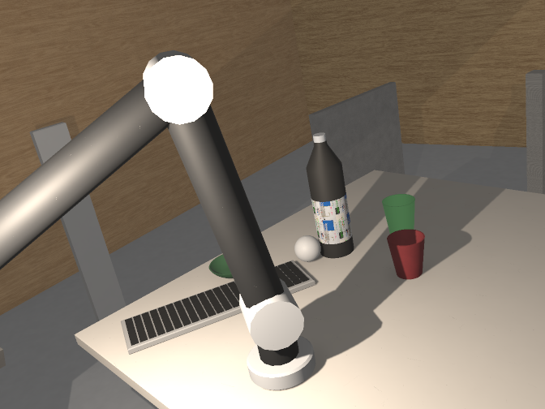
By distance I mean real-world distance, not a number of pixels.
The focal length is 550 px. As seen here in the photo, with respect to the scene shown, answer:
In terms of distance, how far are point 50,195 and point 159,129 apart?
0.176 meters

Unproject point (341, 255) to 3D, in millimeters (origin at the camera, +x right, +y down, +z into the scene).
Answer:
(172, 127, 1386)

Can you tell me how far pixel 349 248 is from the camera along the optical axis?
1394 millimetres

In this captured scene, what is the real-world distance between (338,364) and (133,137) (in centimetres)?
54.6

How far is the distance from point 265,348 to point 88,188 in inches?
15.53

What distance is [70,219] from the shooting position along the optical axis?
2810mm

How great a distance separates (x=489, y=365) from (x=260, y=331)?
394 mm

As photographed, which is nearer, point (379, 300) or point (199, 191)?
point (199, 191)

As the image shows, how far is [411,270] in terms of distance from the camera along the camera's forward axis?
4.001ft

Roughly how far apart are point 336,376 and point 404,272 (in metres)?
0.342

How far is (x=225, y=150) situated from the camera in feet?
2.809

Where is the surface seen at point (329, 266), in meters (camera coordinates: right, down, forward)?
(0.141, 0.152, 1.356)

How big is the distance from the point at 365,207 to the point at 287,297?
2.499 feet

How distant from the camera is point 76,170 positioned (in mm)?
784

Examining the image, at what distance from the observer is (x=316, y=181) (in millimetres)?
1322

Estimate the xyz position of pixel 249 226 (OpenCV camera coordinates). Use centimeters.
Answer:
(-3.7, 3.5, 89.3)

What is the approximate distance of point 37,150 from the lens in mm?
2671

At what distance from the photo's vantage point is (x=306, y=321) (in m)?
1.157

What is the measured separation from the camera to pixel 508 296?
3.615 feet
